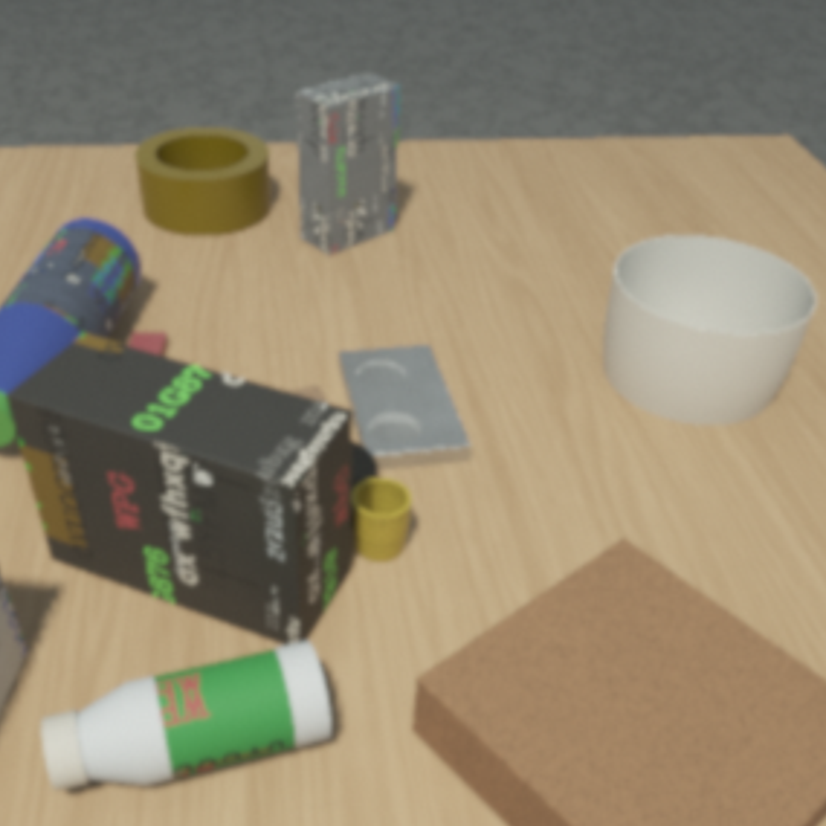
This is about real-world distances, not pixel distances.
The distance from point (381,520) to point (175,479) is 11.3 centimeters.
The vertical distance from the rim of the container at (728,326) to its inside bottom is 6.6 centimeters.
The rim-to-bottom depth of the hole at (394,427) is 0.7 centimeters.
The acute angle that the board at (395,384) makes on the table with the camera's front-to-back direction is 15°.
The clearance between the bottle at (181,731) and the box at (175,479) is 1.8 centimeters.
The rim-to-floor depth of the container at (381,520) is 3.3 centimeters.
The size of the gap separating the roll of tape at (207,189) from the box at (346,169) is 4.4 centimeters.
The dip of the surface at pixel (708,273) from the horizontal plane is 88°.
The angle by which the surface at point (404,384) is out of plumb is 83°.
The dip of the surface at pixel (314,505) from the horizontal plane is 90°.
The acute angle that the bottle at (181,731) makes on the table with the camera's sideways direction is 19°.
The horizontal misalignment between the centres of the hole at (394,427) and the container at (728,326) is 21.8 centimeters.
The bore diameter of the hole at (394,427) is 3.1 centimeters.
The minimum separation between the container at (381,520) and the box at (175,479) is 1.1 centimeters.
